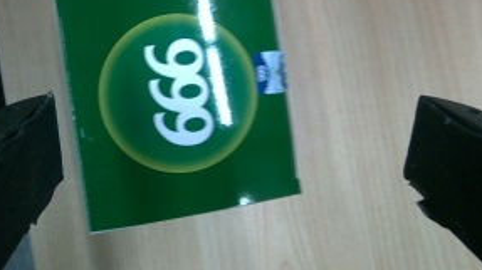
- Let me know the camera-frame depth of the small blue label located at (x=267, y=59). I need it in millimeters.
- approx. 131 millimeters
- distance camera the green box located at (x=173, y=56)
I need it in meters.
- approx. 0.126 meters
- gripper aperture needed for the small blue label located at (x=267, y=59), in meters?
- approx. 0.011 meters
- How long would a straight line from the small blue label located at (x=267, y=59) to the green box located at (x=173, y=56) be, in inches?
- approx. 1.3 inches
